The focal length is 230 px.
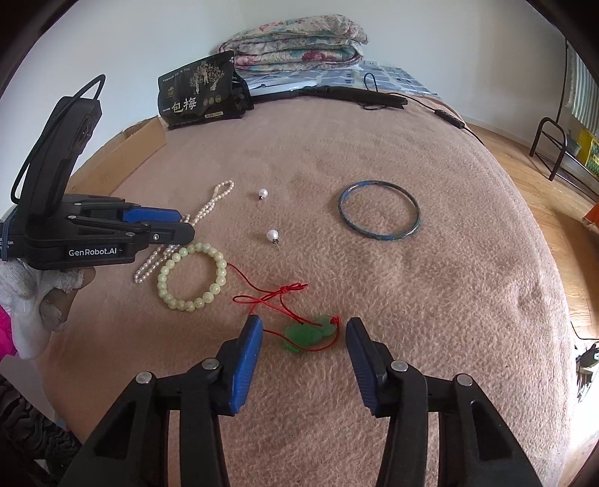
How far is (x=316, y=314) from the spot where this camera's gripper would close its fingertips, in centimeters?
1.2

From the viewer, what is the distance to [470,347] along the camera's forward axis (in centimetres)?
10.7

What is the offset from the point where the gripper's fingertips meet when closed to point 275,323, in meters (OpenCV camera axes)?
(-0.016, 0.002, 0.006)

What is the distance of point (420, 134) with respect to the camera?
0.890 feet

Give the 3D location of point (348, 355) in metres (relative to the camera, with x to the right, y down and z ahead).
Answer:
(0.027, 0.053, 0.119)

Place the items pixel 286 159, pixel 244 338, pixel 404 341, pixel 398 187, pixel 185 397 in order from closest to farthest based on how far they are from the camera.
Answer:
1. pixel 185 397
2. pixel 244 338
3. pixel 404 341
4. pixel 398 187
5. pixel 286 159

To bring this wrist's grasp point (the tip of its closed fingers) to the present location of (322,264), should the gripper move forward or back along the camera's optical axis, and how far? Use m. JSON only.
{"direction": "forward", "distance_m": 0.027}

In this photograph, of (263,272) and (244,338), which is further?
(263,272)

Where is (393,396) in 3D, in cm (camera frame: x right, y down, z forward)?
(3.1, 4.5, 6.3)

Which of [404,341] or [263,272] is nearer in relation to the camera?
[404,341]

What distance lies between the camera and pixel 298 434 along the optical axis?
3.75 inches

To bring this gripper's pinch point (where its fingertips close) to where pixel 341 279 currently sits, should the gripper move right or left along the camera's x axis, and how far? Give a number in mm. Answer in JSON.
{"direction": "right", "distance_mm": 25}

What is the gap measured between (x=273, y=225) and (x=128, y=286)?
5.68 inches

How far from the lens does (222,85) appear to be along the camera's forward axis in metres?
0.337

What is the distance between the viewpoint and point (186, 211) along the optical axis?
21.1 cm

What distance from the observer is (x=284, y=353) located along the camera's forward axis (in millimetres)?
124

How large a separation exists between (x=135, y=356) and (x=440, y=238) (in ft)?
0.819

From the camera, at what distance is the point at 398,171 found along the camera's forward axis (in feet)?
0.697

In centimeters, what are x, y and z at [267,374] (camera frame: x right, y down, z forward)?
(-1.9, 6.4, 11.8)

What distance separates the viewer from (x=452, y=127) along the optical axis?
30.0 cm

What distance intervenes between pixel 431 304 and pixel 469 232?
8.7 cm

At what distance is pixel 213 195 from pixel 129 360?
6.81 inches

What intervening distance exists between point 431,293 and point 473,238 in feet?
0.251

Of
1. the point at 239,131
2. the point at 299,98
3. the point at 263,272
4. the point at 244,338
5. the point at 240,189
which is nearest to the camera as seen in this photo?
the point at 244,338

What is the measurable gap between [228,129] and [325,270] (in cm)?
33.5

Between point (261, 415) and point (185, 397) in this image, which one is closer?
point (185, 397)

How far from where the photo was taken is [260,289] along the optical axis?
0.497 feet
